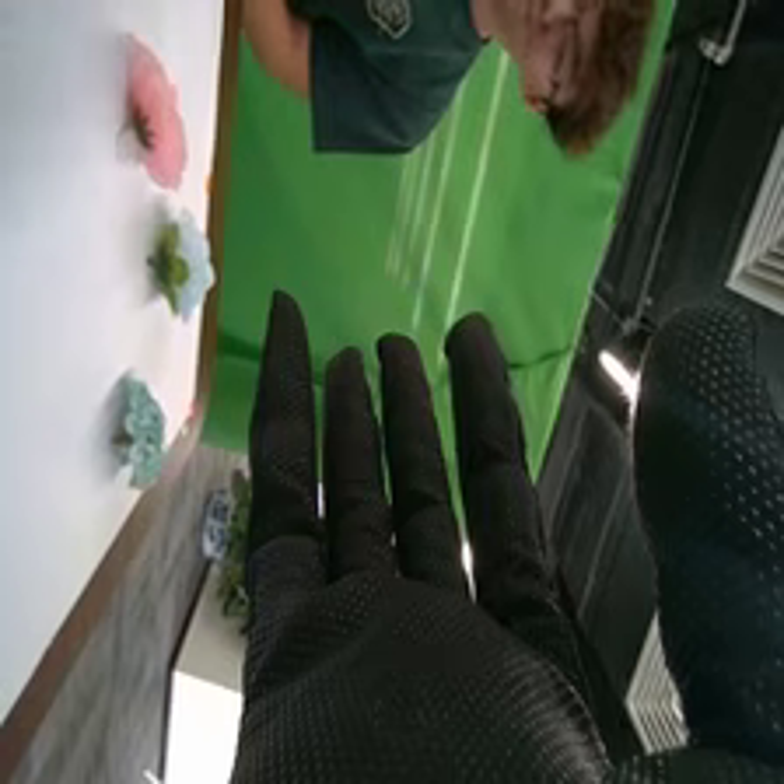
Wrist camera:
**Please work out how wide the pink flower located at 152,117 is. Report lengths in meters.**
0.026 meters

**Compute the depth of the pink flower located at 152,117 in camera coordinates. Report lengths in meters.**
0.238 meters

